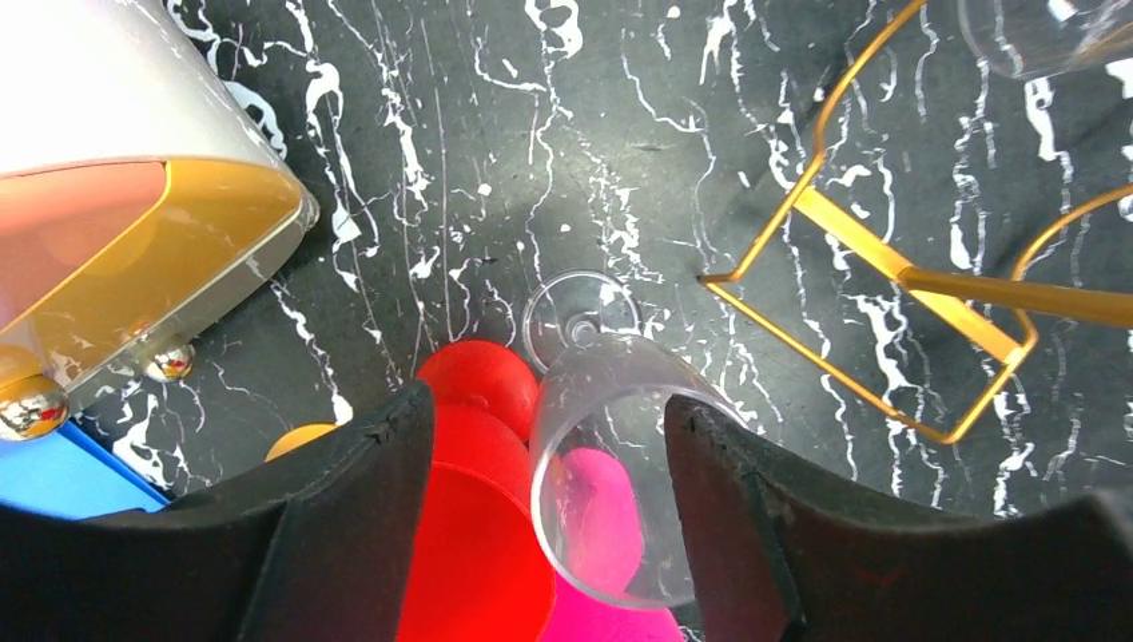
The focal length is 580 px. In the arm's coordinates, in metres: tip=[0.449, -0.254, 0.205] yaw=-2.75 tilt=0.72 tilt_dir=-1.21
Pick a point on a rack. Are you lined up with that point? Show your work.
Rack: at (1016, 297)
Where the gripper would land if lowered straight down: (541, 308)
Error right in the image ~ 0.176 m
Error up in the image ~ 0.019 m
Image right, in the arm's axes = (cos(yaw), sin(yaw)) = (cos(-2.75), sin(-2.75)) = (-0.924, -0.382)
Image up, in the arm's axes = (-sin(yaw), cos(yaw)) = (0.382, -0.924)
Move = error right * image right + error up * image up = 0.176 * (-0.924, -0.382) + 0.019 * (0.382, -0.924) = (-0.155, -0.085) m
Goal = tip + move = (0.449, -0.254) + (-0.155, -0.085) = (0.294, -0.339) m
Length of the move = sqrt((-0.155)**2 + (-0.085)**2) = 0.177 m
Lined up (within 0.02 m)? 0.177 >= 0.02, so no
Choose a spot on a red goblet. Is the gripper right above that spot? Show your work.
Red goblet: at (468, 535)
Where the gripper would land if lowered straight down: (541, 308)
Error right in the image ~ -0.030 m
Error up in the image ~ -0.074 m
Image right, in the arm's axes = (cos(yaw), sin(yaw)) = (cos(-2.75), sin(-2.75)) = (-0.924, -0.382)
Image up, in the arm's axes = (-sin(yaw), cos(yaw)) = (0.382, -0.924)
Move = error right * image right + error up * image up = -0.030 * (-0.924, -0.382) + (-0.074) * (0.382, -0.924) = (-0.001, 0.080) m
Goal = tip + move = (0.449, -0.254) + (-0.001, 0.080) = (0.448, -0.174) m
Length of the move = sqrt((-0.001)**2 + 0.080**2) = 0.080 m
Lined up (within 0.02 m)? 0.080 >= 0.02, so no
